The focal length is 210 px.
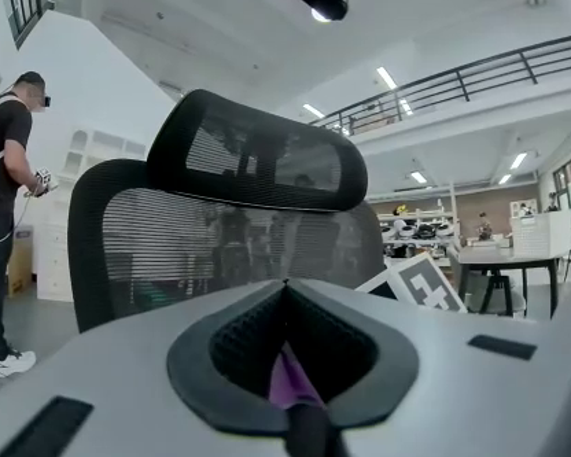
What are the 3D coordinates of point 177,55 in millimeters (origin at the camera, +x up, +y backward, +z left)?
(4880, -4268, 3232)

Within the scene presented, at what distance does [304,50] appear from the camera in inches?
168.21

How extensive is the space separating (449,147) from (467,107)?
0.911 meters

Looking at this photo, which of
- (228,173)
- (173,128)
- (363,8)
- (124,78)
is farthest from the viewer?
(363,8)

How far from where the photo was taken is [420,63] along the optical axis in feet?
11.307

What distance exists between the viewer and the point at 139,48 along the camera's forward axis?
3.738 metres

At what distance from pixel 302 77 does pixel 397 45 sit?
2.742 metres

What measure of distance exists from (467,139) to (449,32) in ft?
8.722

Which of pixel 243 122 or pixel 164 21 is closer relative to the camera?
pixel 243 122

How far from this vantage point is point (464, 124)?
87.33 inches

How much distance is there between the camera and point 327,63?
4240 mm

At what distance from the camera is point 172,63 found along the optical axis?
4.528m

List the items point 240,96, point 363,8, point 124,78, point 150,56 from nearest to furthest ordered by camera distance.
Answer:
point 124,78 < point 363,8 < point 150,56 < point 240,96

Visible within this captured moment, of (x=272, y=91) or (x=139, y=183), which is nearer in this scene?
(x=139, y=183)

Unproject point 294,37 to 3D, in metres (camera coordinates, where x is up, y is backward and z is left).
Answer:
(4.815, -3.870, -0.238)

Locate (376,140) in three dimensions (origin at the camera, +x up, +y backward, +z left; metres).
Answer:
(1.533, -3.312, -1.669)

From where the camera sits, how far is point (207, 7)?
9.614ft

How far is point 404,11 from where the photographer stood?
2.430m

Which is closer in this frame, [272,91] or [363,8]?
[363,8]

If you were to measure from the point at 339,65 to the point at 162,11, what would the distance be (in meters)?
4.778

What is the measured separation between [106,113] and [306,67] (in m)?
5.057

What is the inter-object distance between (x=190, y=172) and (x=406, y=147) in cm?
373.1

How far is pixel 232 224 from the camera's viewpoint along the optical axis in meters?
0.281
